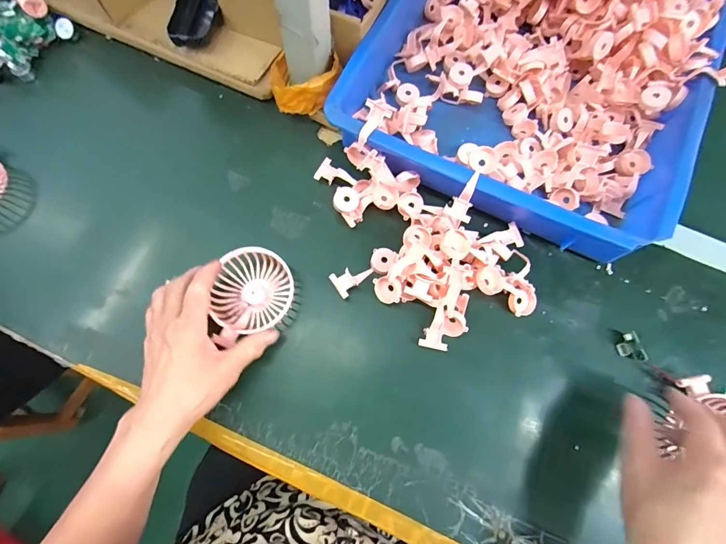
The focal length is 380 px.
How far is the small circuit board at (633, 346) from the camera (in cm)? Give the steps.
Opposite edges: (616, 332), (648, 361)
Actual size ≈ 4.5 cm
Apparent size = √((648 - 616)² + (361 - 332)²) = 43 px
Depth = focal length · actual size / apparent size = 380 · 4.5 / 43 = 39.8 cm
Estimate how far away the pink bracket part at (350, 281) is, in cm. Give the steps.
Opposite edges: (335, 289), (393, 251)
Actual size ≈ 7.6 cm
Apparent size = √((393 - 335)² + (289 - 251)²) = 69 px
Depth = focal length · actual size / apparent size = 380 · 7.6 / 69 = 41.9 cm
